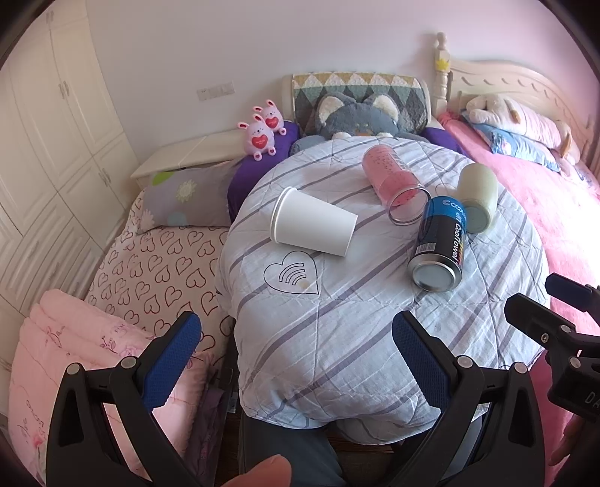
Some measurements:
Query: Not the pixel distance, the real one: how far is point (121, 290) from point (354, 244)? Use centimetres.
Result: 108.2 centimetres.
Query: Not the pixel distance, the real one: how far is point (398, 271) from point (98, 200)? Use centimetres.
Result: 193.0 centimetres.
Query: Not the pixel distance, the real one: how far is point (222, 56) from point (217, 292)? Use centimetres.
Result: 135.2 centimetres.
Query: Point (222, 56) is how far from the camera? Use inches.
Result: 38.0 inches.
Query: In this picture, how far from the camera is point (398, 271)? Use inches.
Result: 10.3 inches.
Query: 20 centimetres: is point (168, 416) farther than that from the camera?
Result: Yes.
